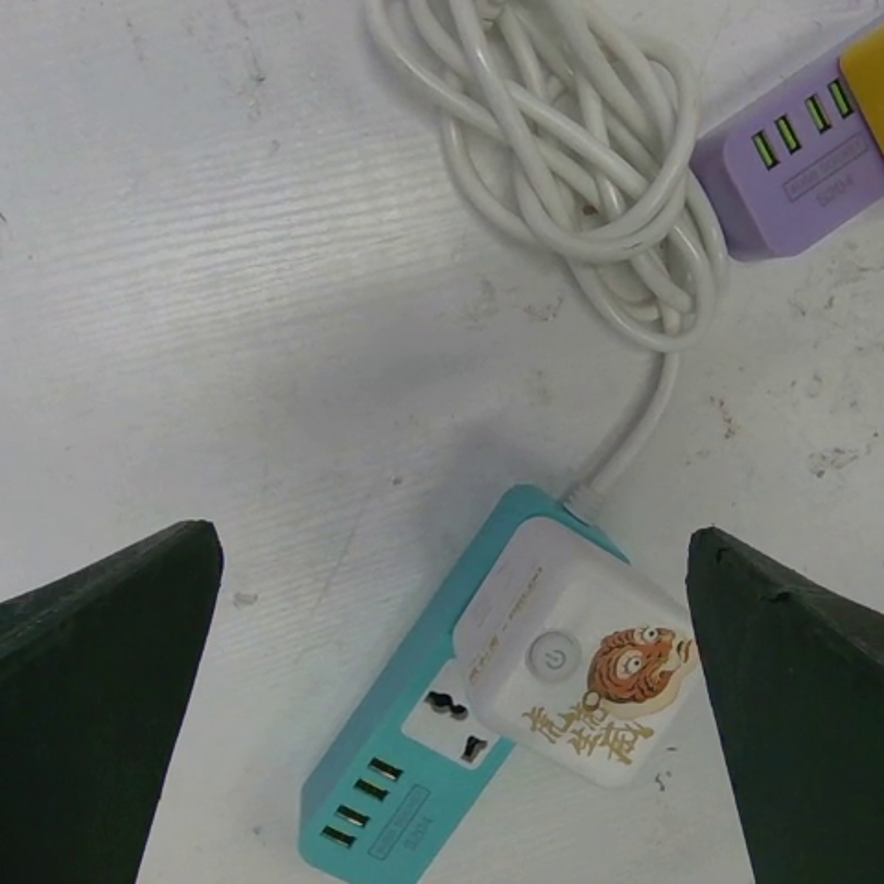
Operator: Tap the white charger block at column 577, row 652 on its right side, camera view. Does the white charger block at column 577, row 652 end up closer or farther, relative to the light blue power strip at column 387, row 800?
Robot: closer
Operator: If the wrist turned the camera away from the white charger block at column 577, row 652, would it be turning left or right?
Robot: left
